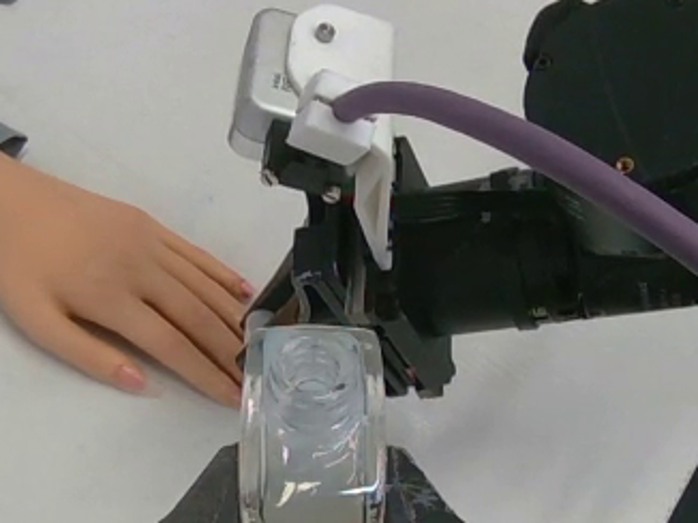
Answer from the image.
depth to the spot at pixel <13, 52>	512 millimetres.
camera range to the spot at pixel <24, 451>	386 millimetres.
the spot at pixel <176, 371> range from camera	407 millimetres.
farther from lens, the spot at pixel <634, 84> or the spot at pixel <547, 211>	The spot at pixel <547, 211>.
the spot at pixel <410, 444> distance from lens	422 millimetres.
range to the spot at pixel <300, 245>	289 millimetres.
